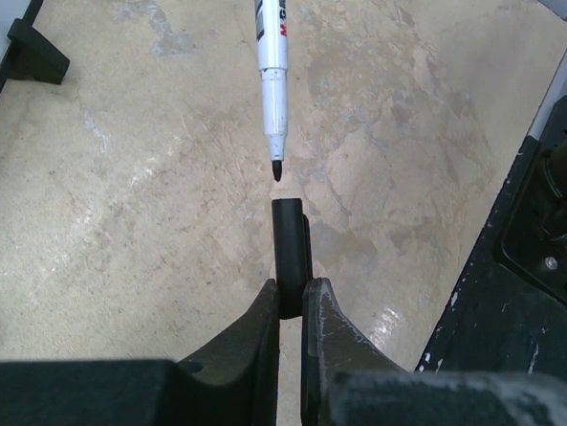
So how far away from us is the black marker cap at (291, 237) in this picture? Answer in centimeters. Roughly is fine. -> 14 cm
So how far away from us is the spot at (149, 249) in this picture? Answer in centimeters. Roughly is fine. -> 22 cm
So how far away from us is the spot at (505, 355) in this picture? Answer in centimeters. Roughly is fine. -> 24 cm
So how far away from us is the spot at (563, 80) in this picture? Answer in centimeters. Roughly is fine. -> 37 cm
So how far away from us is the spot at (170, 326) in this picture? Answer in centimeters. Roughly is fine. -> 21 cm
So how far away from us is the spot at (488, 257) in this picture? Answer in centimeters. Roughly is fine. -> 27 cm
